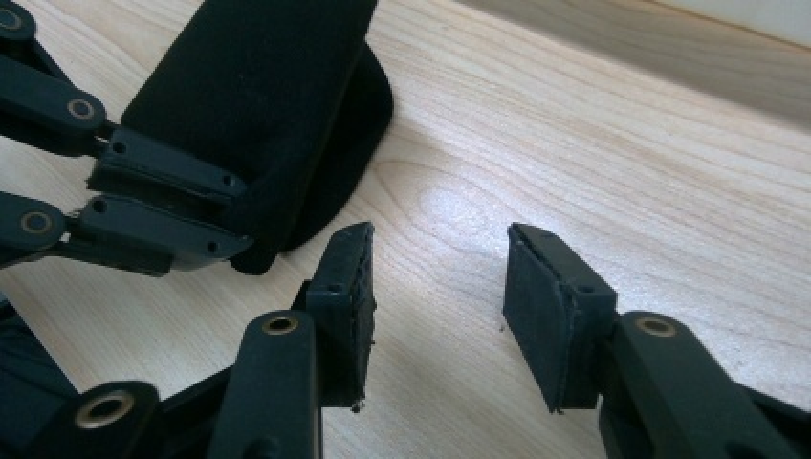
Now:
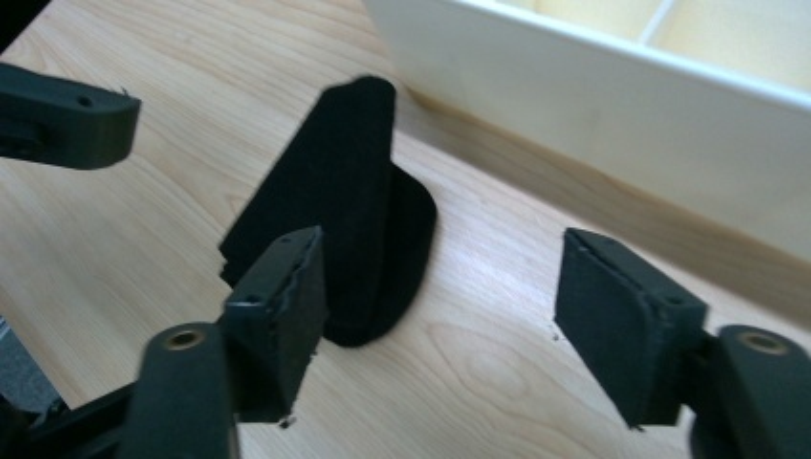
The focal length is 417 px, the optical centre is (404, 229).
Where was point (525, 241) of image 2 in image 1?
[490, 67]
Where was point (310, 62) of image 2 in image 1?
out of view
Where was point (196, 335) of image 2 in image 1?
on the gripper
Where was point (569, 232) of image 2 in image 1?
on the gripper
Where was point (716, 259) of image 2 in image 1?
[718, 68]
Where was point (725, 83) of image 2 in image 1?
out of view
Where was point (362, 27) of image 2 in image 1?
out of view
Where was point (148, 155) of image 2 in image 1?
[78, 15]
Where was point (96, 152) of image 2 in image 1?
moved
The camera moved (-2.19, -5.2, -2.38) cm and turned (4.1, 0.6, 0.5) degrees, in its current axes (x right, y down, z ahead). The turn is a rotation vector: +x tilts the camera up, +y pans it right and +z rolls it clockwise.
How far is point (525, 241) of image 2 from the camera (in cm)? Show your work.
In image 1: (490, 67)
Lens distortion: small
Corrected for the turn = (490, 67) rotated by (-4.1, -0.6, -0.5) degrees = (482, 100)
Disparity in y = 100 - 241 = -141 px
Pixels from centre = 100 - 229 = -129 px
Depth = (focal length * move down - pixels from centre * move ahead) / disparity = (417 * (-5.2) - (-129) * (-2.38)) / (-141) = (-2168.4 - 307.02) / (-141) = -2475.42 / (-141) = 17.6 cm
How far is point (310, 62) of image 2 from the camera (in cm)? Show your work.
In image 1: out of view, so can't triangulate
Estimated depth ~ 24.1 cm
